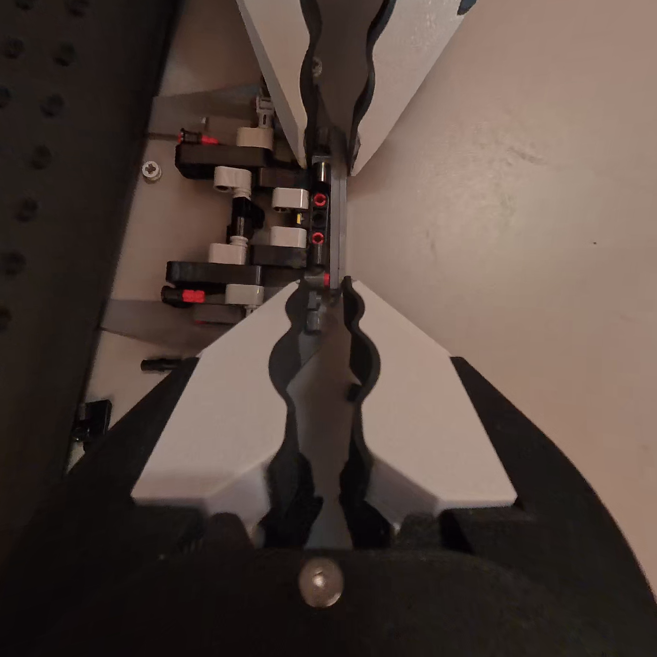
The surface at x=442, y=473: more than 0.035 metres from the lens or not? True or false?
True

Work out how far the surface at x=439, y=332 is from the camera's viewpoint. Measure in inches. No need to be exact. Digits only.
6

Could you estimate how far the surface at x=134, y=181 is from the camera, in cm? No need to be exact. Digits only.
17

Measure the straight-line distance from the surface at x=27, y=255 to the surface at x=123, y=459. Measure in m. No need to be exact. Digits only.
0.12

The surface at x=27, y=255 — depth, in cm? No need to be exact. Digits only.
15

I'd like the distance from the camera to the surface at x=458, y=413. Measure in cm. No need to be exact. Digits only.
8

